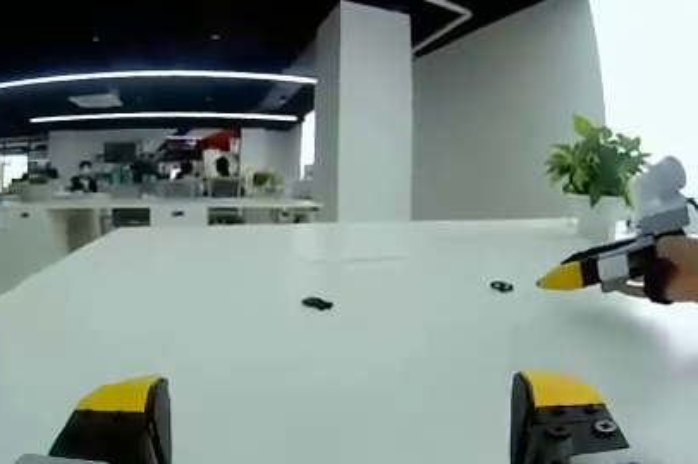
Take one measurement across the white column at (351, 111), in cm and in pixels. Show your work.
True span ≈ 87.4 cm
Endpoints: (317, 111), (411, 111)
Apparent span = 411 − 317 = 94 px
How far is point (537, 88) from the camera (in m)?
2.48
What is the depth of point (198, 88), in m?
5.05
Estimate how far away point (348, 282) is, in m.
0.47
